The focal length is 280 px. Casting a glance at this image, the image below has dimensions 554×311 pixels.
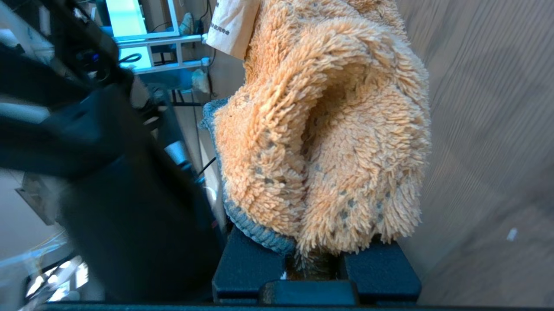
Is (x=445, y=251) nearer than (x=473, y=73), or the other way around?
(x=473, y=73)

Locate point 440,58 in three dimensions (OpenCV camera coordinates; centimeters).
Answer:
(19.3, -11.7, 32.9)

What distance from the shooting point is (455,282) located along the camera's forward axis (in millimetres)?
376

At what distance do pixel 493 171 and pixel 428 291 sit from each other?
219 mm

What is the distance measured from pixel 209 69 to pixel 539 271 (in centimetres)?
160.1

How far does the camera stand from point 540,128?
0.849 feet

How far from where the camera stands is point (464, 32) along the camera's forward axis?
30.0 cm

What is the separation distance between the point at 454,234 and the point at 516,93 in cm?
18.9

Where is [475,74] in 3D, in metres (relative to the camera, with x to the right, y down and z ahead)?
(0.214, -0.089, 0.299)

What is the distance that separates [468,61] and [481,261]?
23.9 centimetres

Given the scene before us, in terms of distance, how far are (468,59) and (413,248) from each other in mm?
281

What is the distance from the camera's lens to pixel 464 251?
35.6 centimetres

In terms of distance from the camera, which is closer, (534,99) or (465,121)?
(534,99)

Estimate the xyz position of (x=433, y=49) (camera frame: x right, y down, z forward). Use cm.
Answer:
(18.8, -12.9, 33.4)

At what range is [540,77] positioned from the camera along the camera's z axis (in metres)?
0.251

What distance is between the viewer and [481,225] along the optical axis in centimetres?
32.8

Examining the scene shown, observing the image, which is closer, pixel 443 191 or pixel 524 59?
pixel 524 59

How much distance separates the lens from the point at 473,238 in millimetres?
341

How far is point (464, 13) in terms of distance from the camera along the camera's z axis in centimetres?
29.6

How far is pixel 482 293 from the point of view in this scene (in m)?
0.344

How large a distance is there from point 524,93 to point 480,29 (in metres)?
0.080
